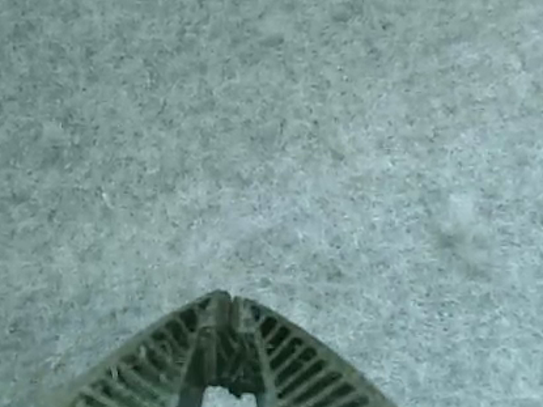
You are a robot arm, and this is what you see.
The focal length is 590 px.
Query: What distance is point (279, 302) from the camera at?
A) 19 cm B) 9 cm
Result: A) 19 cm
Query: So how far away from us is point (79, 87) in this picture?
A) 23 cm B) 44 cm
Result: A) 23 cm
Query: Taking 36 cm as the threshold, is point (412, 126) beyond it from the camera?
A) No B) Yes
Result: A) No
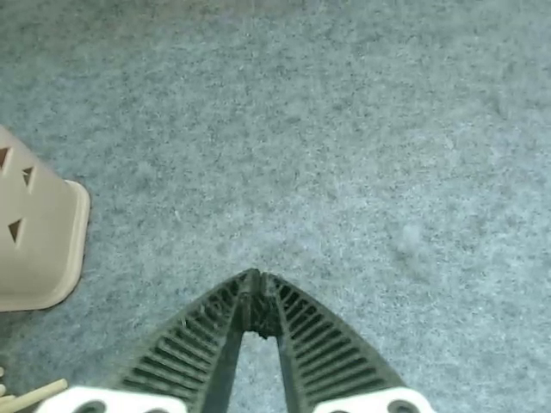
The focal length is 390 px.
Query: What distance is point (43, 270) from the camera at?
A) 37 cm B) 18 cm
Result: B) 18 cm
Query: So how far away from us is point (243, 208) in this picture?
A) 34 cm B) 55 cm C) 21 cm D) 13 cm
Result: C) 21 cm
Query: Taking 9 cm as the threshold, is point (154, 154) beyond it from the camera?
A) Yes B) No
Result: A) Yes
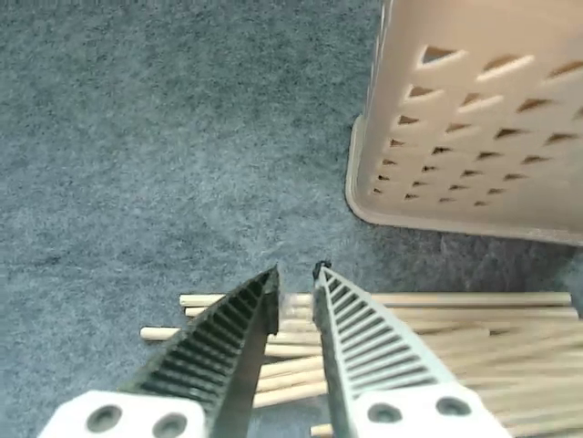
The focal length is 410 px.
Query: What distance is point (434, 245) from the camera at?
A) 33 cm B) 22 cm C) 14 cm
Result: B) 22 cm
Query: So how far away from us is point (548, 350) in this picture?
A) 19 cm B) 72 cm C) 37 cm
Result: A) 19 cm
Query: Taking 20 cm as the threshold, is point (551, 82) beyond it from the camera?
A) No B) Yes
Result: A) No
